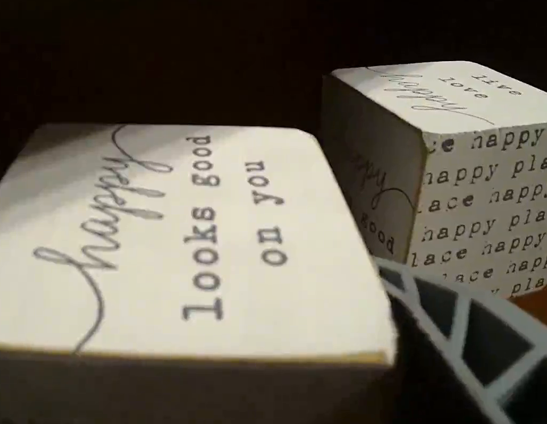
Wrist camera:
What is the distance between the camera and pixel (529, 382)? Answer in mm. about 82 mm
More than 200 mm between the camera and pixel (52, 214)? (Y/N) N
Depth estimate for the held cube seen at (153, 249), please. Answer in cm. about 9.8 cm
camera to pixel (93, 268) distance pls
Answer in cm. about 9.1 cm
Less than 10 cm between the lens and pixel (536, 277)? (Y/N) N
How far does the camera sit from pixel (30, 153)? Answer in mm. about 120 mm
